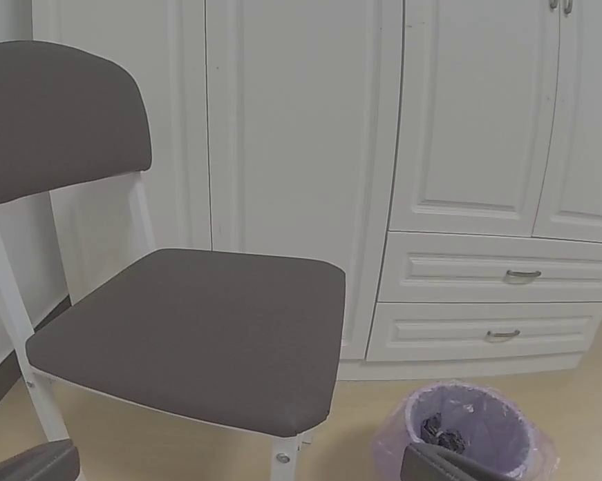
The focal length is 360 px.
I need the actual distance from the spot at pixel <219, 181> to the spot at pixel <257, 19>, not the on-screen one.
Options: 69.0 cm | 34.4 cm | 138.3 cm | 277.5 cm
=> 34.4 cm
depth from camera for the spot at pixel <219, 181>
Options: 75.7 cm | 45.2 cm
=> 75.7 cm
Tell me the distance from the viewpoint to the spot at pixel <457, 144>.
Options: 168.3 cm | 77.3 cm
=> 77.3 cm
In three-dimensional space, how far apart are the spot at pixel <243, 62> and the spot at pixel <335, 62>?
Options: 27.4 cm | 18.4 cm
=> 18.4 cm
How far into the scene is the spot at pixel <260, 91>, counting from the camera?
Options: 98.6 cm | 35.7 cm | 50.1 cm | 70.3 cm
=> 70.3 cm
Tell me if the spot at pixel <81, 151> is farther away than the spot at pixel <243, 62>.
Options: Yes | No
=> No
